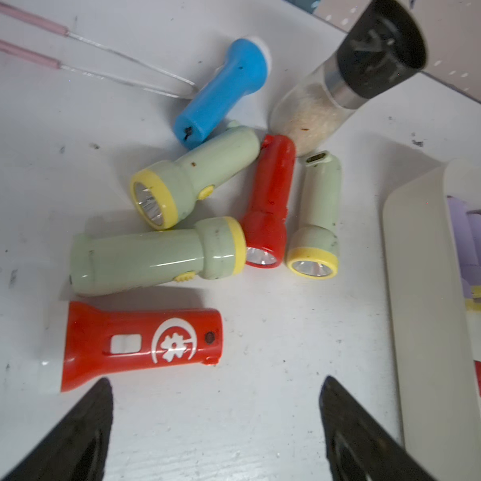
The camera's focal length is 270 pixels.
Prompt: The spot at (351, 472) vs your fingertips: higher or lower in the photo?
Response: In the photo, the spot at (351, 472) appears lower than the fingertips.

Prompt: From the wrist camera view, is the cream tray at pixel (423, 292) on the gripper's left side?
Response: no

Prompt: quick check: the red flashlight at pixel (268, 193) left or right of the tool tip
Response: From what I can see, right.

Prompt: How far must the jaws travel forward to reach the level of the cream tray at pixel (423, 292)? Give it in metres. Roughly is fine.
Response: Looks like 0.16 m.

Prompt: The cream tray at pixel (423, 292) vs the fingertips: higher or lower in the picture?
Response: In the picture, the cream tray at pixel (423, 292) appears higher than the fingertips.

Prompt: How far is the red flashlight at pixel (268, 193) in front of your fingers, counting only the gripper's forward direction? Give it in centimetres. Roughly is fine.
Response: 17 cm forward.

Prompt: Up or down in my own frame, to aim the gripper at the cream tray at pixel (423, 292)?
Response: Move down.

